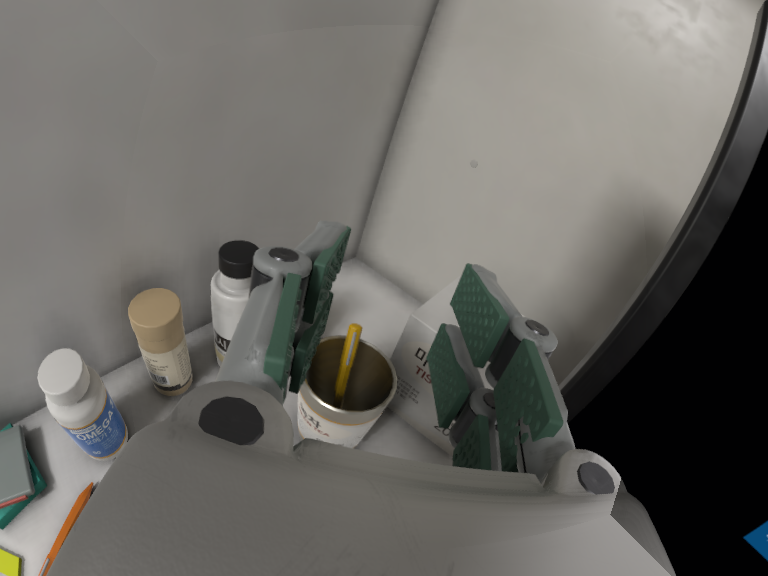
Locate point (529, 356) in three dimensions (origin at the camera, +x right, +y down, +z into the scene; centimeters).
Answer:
(3.7, 1.7, 7.8)

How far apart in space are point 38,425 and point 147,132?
0.29 meters

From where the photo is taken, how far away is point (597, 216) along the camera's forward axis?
323mm

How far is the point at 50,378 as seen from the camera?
0.14m

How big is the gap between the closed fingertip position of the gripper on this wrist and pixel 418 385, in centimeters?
19.9

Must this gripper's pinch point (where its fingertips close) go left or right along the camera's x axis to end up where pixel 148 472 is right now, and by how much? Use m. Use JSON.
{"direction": "left", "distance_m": 0.026}

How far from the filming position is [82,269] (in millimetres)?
194

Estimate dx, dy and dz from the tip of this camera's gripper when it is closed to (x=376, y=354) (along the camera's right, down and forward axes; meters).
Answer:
(-0.009, 0.044, 0.146)

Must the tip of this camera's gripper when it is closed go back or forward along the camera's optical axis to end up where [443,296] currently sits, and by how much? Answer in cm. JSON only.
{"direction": "forward", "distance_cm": 19.0}

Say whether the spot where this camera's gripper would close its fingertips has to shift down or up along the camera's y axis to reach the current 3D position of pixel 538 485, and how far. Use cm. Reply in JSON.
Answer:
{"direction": "down", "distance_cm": 2.0}

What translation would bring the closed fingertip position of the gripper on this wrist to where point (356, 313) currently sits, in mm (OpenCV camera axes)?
(-40, 24, 325)

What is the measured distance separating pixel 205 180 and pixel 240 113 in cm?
6.7

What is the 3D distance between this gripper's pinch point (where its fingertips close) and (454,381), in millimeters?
34

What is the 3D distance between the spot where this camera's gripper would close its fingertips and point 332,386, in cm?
20.3

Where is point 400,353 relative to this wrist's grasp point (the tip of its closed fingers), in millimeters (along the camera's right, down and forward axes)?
(12, 50, 179)

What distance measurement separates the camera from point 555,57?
28.0cm

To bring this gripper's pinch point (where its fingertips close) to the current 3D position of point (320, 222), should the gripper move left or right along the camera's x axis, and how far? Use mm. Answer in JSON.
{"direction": "left", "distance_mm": 27}

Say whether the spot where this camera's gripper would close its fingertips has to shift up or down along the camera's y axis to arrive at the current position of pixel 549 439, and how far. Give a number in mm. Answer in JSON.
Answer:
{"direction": "down", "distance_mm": 19}

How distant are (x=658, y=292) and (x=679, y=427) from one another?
79mm

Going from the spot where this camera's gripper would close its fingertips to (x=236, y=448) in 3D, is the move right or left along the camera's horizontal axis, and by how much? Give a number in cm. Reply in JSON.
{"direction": "left", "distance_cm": 1.9}
